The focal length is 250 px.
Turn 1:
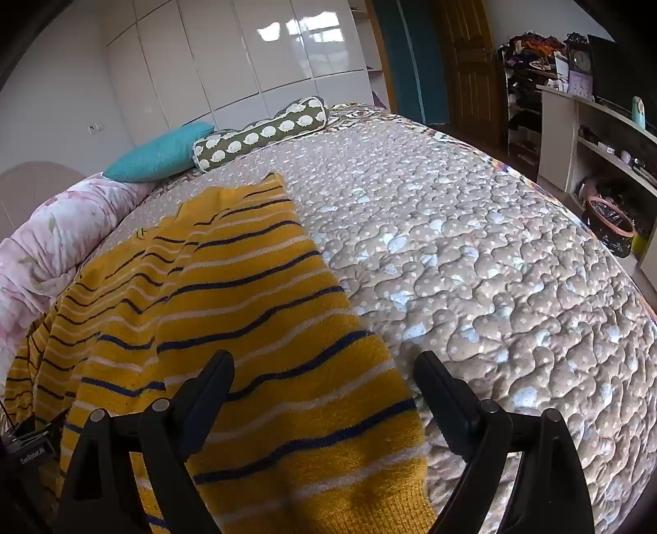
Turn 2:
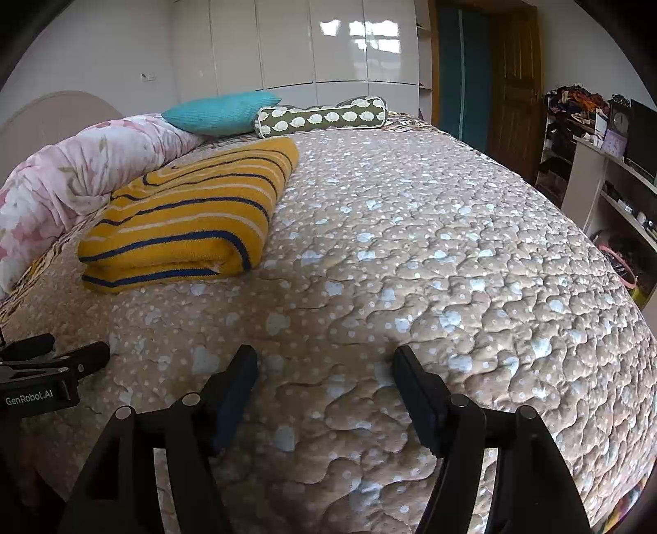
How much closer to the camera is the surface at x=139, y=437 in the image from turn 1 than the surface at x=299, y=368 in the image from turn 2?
7.2 cm
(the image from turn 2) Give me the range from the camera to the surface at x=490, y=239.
18.8 cm
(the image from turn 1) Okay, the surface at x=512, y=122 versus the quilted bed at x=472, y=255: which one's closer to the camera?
the quilted bed at x=472, y=255
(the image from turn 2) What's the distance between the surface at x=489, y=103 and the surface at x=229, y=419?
369.8 cm
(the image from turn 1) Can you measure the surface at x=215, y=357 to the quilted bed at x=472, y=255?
17.2 cm
